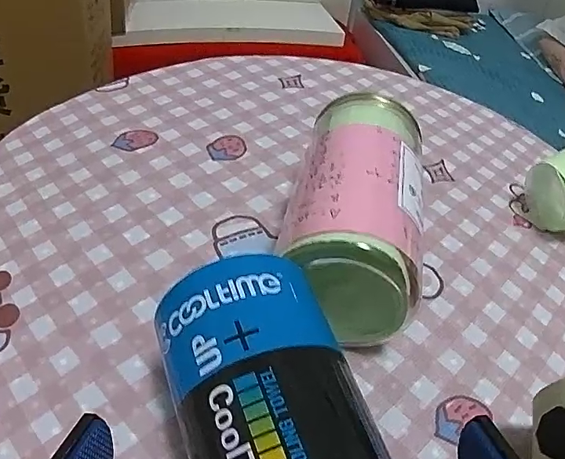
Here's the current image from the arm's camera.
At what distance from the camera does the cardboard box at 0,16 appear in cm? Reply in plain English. 77.7 cm.
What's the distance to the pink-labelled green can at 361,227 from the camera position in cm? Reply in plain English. Close to 19.5 cm.
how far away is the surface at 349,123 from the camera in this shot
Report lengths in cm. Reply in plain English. Around 25.9 cm.
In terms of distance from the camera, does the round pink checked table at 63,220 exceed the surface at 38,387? yes
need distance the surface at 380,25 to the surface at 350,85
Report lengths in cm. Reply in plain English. Somewhere around 115.4 cm.
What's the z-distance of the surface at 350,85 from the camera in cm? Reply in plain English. Maybe 43.4 cm.
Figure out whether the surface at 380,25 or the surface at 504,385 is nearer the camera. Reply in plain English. The nearer one is the surface at 504,385.
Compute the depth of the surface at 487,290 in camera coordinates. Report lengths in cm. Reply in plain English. About 27.1 cm.
